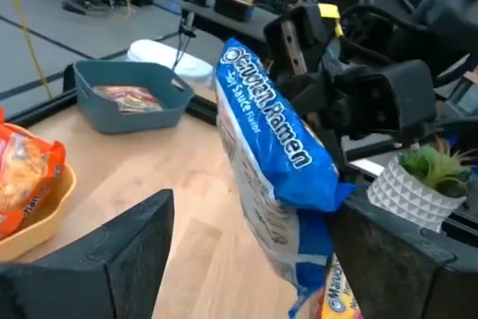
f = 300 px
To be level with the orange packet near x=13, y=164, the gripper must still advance 187 mm.
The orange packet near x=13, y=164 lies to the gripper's left.
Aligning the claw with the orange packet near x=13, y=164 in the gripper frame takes 227 mm left and 59 mm down.
